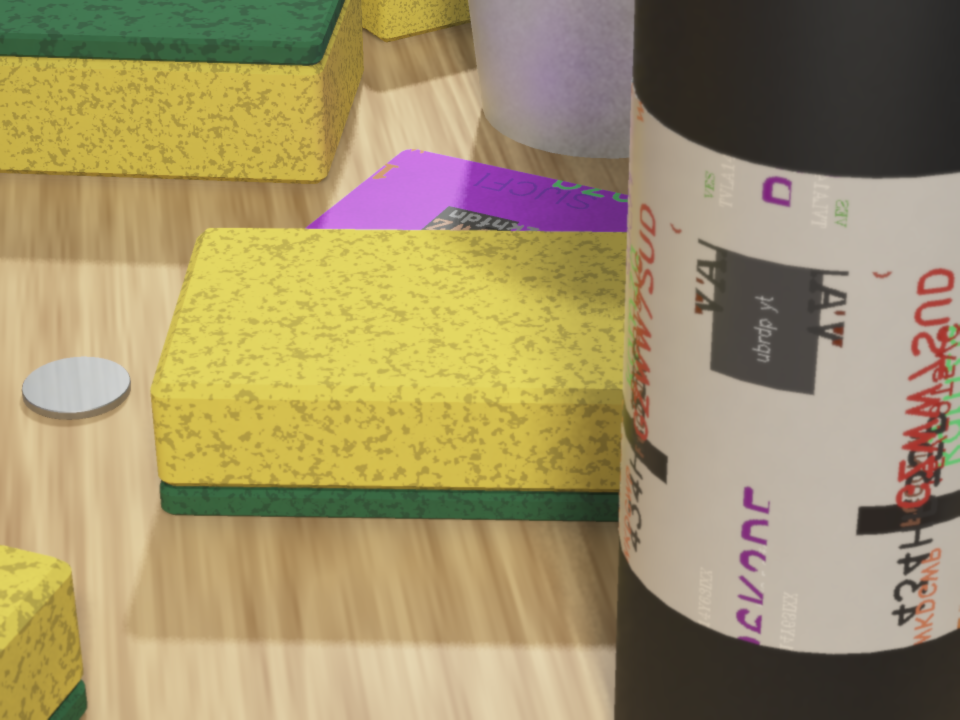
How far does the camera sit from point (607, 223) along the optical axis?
52.9cm

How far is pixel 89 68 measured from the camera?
538 mm

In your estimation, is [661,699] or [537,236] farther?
[537,236]

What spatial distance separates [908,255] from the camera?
295mm

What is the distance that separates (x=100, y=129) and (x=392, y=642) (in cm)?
19.7

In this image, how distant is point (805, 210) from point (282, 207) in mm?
262

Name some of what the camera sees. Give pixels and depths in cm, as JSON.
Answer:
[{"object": "coin", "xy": [76, 388], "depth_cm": 46.5}]

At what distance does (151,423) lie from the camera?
0.457 metres

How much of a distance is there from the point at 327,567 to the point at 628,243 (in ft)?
0.374

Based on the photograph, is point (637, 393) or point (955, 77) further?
point (637, 393)

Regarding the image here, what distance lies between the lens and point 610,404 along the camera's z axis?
0.412 meters

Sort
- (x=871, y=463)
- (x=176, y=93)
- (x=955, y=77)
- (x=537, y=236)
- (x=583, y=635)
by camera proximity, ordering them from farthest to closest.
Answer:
(x=176, y=93) > (x=537, y=236) > (x=583, y=635) > (x=871, y=463) > (x=955, y=77)

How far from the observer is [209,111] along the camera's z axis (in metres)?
0.541

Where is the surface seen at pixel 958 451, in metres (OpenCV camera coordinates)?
(0.065, 0.013, 0.314)

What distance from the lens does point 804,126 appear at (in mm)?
288

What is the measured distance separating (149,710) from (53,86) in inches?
8.16

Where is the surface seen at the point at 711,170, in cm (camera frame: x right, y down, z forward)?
(3.0, -2.5, 29.8)

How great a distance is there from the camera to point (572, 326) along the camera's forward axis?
0.433 meters
